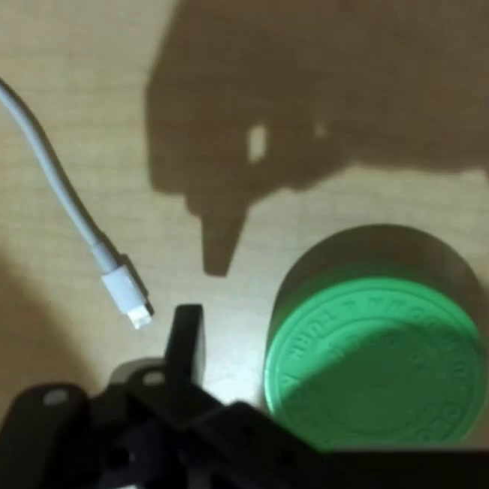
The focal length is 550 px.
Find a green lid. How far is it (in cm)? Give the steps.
Location: (374, 384)
Edges: (266, 364), (484, 355)
Size in the image = √((484 − 266)² + (364 − 355)²) = 218 px
True size ≈ 5.8 cm
Distance = focal length × true size / size in the image = 550 × 5.8 / 218 = 14.6 cm
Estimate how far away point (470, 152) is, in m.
0.163
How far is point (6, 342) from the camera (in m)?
0.198
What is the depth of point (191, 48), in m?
0.160
